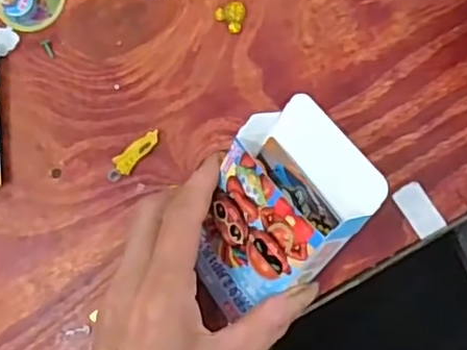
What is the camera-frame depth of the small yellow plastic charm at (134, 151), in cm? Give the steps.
Opposite edges: (109, 175), (159, 134)
Real size across the line of sight ≈ 3.9 cm
Size in pixels = √((159 - 109)² + (175 - 134)²) = 65 px
Focal length ≈ 640 px
Depth = focal length × real size / size in pixels = 640 × 3.9 / 65 = 38.4 cm
